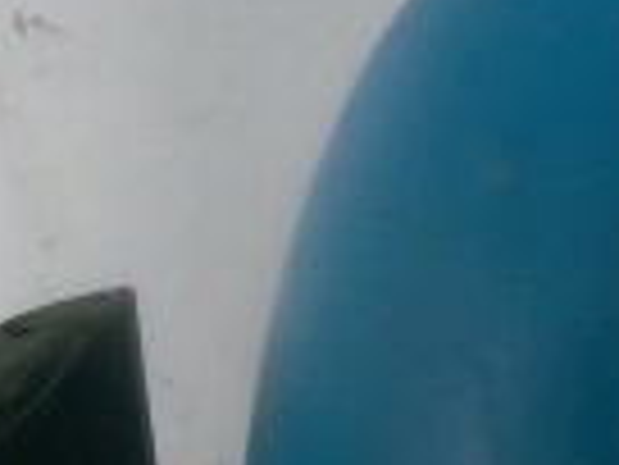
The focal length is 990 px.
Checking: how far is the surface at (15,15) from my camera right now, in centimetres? Roughly 23.3cm.
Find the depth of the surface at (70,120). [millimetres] 237mm.
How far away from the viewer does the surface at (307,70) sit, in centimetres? Maybe 22.2cm.
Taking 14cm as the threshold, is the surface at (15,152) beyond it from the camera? yes
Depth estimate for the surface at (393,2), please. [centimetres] Around 21.5cm.
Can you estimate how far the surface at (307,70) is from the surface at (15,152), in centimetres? Roughly 7.2cm.
